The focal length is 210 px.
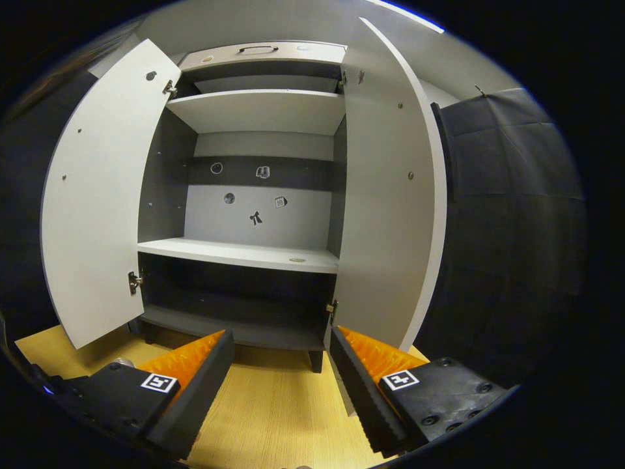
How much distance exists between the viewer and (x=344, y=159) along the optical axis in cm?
46.5

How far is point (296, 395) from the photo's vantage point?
1.123 feet

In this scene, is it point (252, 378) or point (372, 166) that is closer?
point (372, 166)

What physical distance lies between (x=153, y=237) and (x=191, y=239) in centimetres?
13.8

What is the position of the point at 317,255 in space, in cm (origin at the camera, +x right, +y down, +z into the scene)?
(1.3, 5.7, 51.1)

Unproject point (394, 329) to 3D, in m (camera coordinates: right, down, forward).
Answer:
(0.086, 0.106, 0.177)

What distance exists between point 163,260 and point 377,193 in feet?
1.869

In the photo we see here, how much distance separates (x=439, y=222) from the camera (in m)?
0.146

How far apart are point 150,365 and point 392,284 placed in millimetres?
220

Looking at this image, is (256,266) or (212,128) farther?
(212,128)

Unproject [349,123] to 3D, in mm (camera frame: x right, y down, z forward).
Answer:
(86, -258, 369)

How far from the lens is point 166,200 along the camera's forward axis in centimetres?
45.6

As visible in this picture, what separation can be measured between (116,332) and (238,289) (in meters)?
0.513

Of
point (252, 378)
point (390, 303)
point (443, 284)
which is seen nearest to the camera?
point (390, 303)

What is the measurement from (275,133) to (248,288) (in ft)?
1.916

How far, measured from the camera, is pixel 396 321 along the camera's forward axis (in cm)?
17.7

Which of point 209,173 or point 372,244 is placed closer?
point 372,244

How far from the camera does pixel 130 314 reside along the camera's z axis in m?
0.309

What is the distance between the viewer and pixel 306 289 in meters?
0.658

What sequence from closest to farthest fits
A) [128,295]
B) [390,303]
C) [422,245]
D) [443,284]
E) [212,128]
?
[422,245], [390,303], [128,295], [212,128], [443,284]

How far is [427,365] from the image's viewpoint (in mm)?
71

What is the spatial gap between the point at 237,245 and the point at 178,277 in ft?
0.908

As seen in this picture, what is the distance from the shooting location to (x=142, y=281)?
14.10 inches
